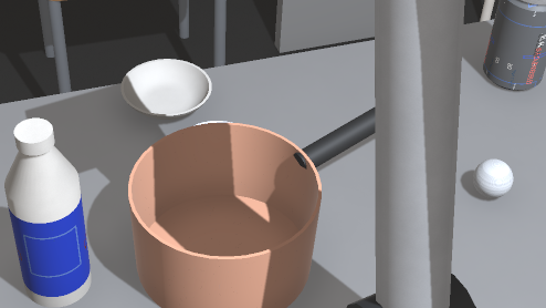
Looking through the camera, the jar at 525,26 is about 1.044 m away.
The ball at 493,178 is at a depth of 0.950 m.
Along the camera's viewing axis, the bowl at 166,89 is 1.074 m out.
